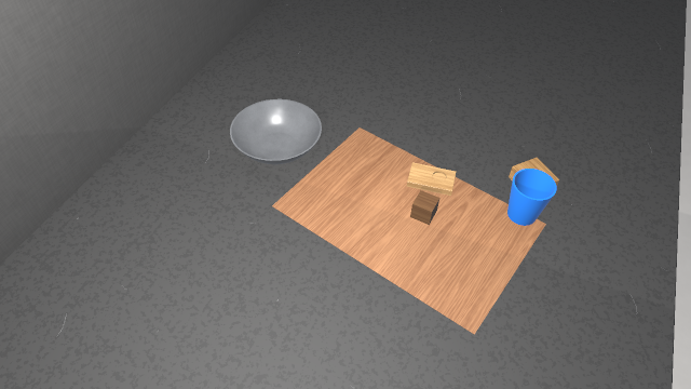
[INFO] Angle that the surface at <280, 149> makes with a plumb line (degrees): 90 degrees
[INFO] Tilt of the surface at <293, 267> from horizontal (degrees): 0 degrees
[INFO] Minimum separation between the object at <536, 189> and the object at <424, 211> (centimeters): 12 centimetres
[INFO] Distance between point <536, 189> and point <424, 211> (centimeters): 20 centimetres
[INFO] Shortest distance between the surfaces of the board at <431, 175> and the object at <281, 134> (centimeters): 18 centimetres
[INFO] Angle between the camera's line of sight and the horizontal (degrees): 49 degrees
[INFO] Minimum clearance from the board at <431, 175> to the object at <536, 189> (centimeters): 10 centimetres
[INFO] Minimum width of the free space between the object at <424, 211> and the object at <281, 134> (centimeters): 21 centimetres
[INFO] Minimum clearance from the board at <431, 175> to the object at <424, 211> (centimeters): 4 centimetres
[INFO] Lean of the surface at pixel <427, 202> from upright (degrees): 89 degrees
